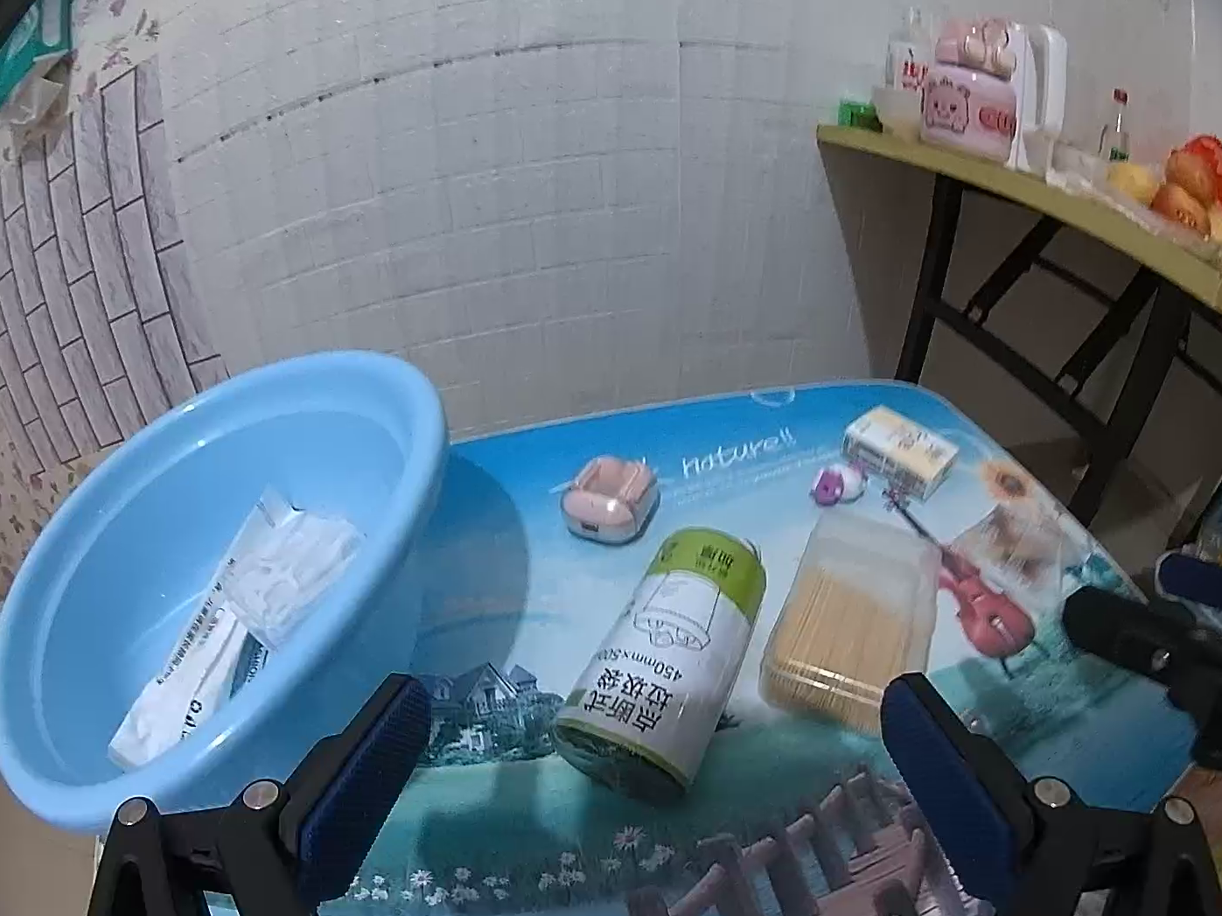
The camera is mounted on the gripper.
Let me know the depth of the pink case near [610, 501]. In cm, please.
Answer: 25 cm
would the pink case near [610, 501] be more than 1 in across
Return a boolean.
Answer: True
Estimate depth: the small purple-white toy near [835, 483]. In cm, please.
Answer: 28 cm
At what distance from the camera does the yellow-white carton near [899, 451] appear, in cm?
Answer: 29 cm
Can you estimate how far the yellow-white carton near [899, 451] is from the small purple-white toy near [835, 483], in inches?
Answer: 2 in
